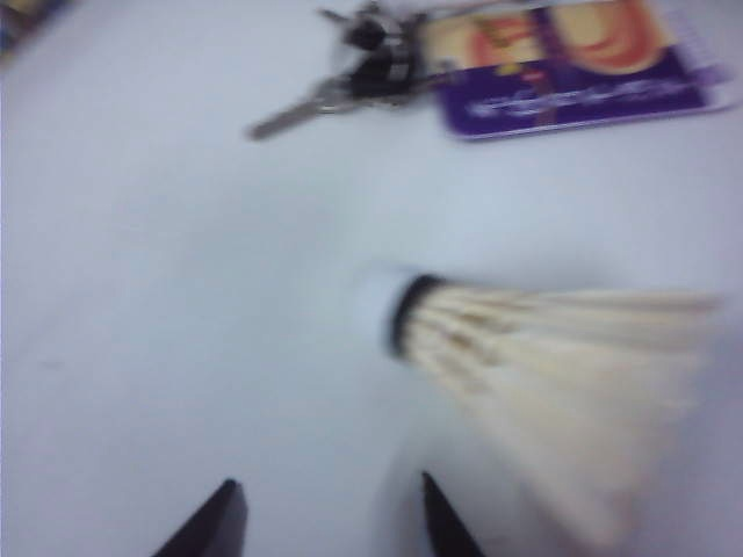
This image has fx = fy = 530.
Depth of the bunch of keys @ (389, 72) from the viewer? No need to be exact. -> ~20 cm
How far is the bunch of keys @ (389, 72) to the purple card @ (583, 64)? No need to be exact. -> ~8 cm
